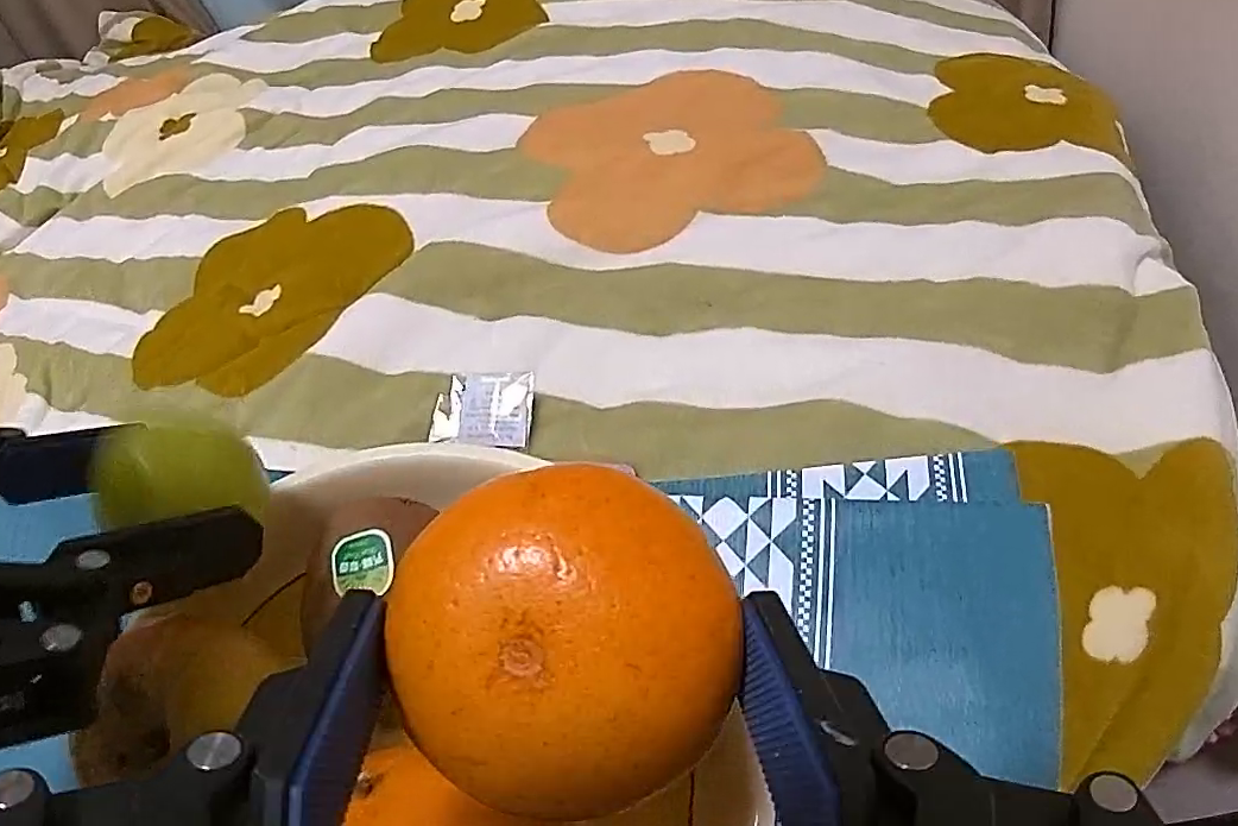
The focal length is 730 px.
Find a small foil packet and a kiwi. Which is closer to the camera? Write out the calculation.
Small foil packet: at (485, 409), depth: about 51.2 cm
Kiwi: at (399, 516), depth: about 20.3 cm
Comparison: 20.3 < 51.2
Closer: kiwi
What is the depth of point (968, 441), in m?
0.413
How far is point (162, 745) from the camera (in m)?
0.148
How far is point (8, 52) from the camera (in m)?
1.161
